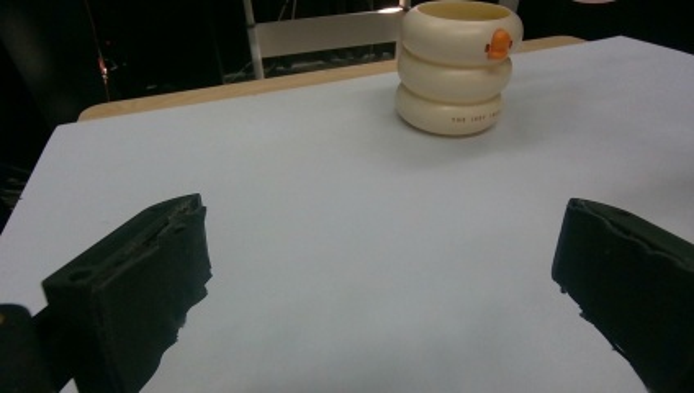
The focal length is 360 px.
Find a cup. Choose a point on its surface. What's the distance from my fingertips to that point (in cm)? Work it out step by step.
Where the fingertips would meet: pixel (377, 220), depth ≈ 11.4 cm
Cup: pixel (460, 36), depth ≈ 27.4 cm
Ahead = object depth - fingertip depth = 27.4 - 11.4 = 16.0 cm
Right of the fingertips ≈ 7.9 cm
Down from the fingertips ≈ -13.2 cm
Total distance = √(ahead² + right² + down²) = √(16.0² + 7.9² + (-13.2)²) = 22.2 cm
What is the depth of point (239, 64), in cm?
170.0
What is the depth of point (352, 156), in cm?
30.8
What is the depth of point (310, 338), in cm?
18.0
